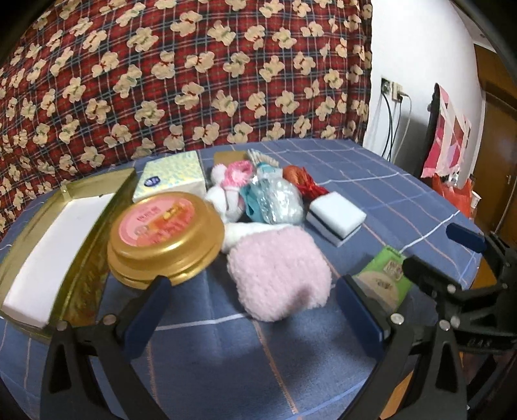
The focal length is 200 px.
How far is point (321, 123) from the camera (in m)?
0.576
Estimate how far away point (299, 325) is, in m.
0.138
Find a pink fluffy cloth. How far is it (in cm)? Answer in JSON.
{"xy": [279, 269], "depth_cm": 13.8}
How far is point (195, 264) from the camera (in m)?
0.144
